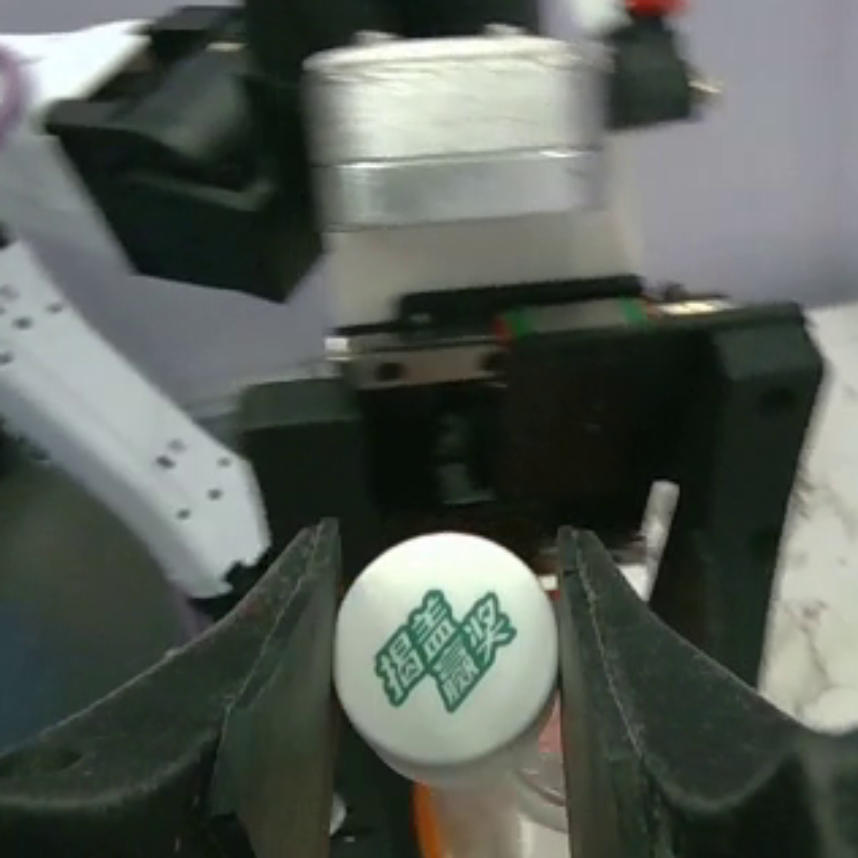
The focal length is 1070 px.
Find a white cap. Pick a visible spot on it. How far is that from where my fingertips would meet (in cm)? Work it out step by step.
Where the fingertips would meet: at (461, 553), depth: about 14.9 cm
White cap: at (445, 642), depth: about 12.4 cm
Forward = object depth - fingertip depth = 12.4 - 14.9 = -2.5 cm
Right of the fingertips: about -0.1 cm
Down from the fingertips: about 0.7 cm
Straight-line distance = sqrt(forward^2 + right^2 + down^2) = sqrt((-2.5)^2 + (-0.1)^2 + 0.7^2) = 2.6 cm
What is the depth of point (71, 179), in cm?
30.8
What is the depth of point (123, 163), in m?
0.290
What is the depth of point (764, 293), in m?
0.817
